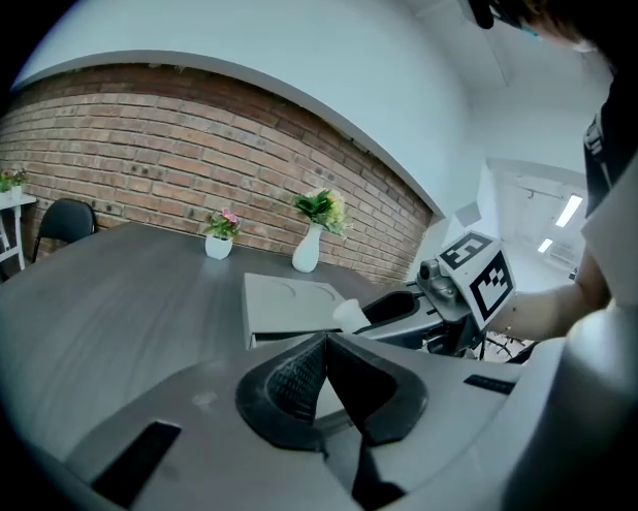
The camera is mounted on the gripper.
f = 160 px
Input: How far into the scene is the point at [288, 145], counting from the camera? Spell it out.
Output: sixty centimetres
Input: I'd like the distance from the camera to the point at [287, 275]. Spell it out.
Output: fifty-five centimetres
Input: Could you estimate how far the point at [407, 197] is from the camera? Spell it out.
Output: one hundred two centimetres
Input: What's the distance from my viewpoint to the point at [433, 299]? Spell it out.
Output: fifteen centimetres
